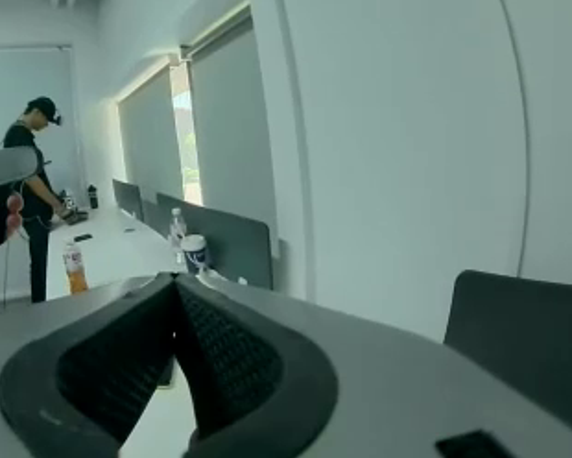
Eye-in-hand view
The distance from the camera to point (321, 120) is 0.68 m.
The distance from the camera to point (349, 128) is 0.64 m.
The distance from the camera to point (24, 106) is 1.55 m.
The distance from the camera to point (120, 180) is 2.33 m.
The distance from the camera to point (159, 144) is 1.61 m.
